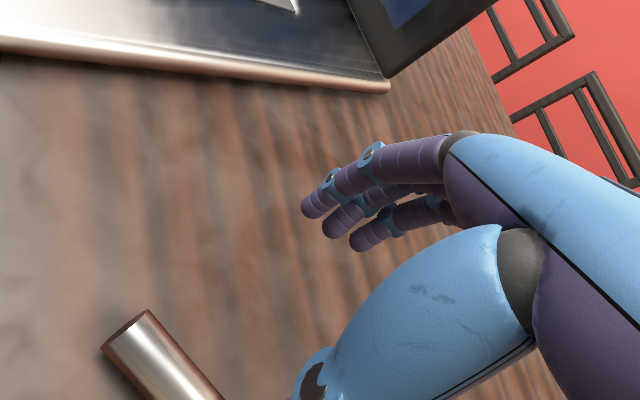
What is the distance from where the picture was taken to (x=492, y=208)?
0.096m

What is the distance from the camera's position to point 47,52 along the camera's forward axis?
0.242 m

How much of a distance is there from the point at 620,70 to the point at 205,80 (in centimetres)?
258.4

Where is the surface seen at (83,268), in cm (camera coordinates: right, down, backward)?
(-12.7, 3.7, -22.2)

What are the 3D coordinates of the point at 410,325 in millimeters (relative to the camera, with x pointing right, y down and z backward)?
(19, 26, -85)

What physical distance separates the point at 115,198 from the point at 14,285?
0.071 metres

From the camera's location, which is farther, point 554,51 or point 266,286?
point 554,51

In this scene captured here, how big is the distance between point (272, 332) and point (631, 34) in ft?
8.861

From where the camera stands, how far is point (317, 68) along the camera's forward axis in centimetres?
43.3

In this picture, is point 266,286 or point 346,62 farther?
point 346,62

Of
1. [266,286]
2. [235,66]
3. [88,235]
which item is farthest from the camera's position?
[235,66]

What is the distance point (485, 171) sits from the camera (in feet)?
0.340

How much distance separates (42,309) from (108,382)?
0.049m

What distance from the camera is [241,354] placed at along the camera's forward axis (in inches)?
10.51

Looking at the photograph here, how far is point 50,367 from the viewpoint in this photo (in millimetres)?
195

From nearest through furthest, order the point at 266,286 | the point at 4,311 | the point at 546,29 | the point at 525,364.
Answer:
the point at 4,311 < the point at 266,286 < the point at 525,364 < the point at 546,29

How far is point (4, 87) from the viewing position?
231mm

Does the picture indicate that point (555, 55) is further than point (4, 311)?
Yes

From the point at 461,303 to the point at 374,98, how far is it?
1.649 ft

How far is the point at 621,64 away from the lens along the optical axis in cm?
219.7

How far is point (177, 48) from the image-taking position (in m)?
0.303

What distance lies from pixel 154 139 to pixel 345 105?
26.3 centimetres

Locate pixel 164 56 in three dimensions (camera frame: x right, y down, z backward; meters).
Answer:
(-0.111, -0.103, -0.295)
